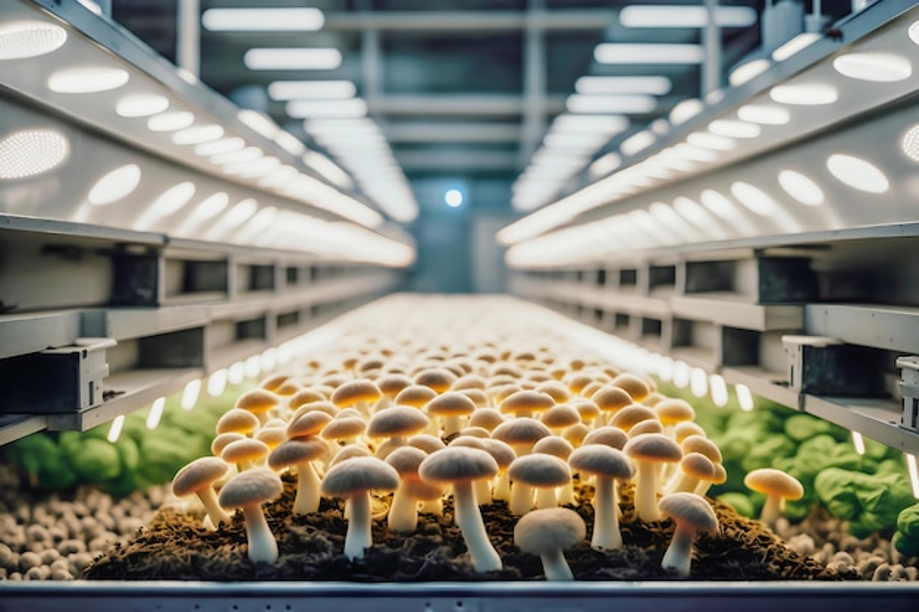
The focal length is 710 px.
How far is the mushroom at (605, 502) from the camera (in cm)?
55.7
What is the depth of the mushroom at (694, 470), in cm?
61.5
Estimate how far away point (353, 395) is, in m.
0.75
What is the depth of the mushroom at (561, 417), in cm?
68.9
